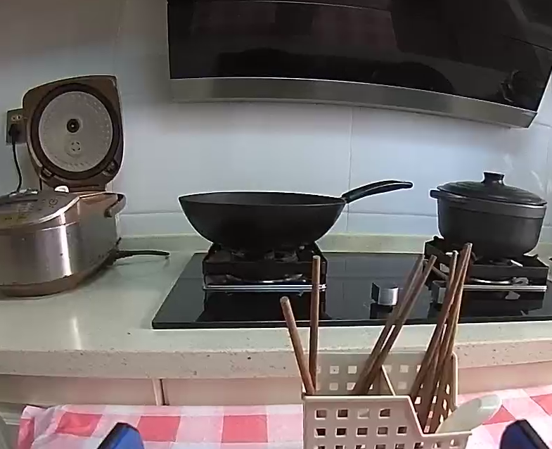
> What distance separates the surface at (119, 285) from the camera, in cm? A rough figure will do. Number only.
78
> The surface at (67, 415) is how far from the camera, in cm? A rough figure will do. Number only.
50
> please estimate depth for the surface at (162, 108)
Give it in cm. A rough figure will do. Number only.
104
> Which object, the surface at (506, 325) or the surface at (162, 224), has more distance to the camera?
surface at (162, 224)
